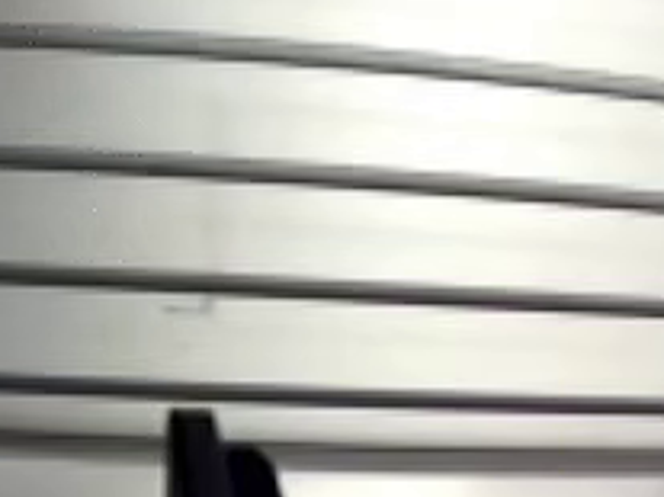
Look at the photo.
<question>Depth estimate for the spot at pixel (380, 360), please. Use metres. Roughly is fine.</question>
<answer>Roughly 0.55 metres.</answer>
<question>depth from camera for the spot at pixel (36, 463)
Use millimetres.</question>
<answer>Roughly 518 millimetres.</answer>
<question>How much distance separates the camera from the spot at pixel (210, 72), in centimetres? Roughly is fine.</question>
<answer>Roughly 49 centimetres.</answer>
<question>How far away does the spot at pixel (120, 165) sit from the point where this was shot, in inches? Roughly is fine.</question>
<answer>Roughly 20 inches.</answer>
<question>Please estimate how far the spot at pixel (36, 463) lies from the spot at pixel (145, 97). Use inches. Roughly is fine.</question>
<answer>Roughly 7 inches.</answer>
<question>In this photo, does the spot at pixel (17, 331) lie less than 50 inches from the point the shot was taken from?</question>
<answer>Yep.</answer>
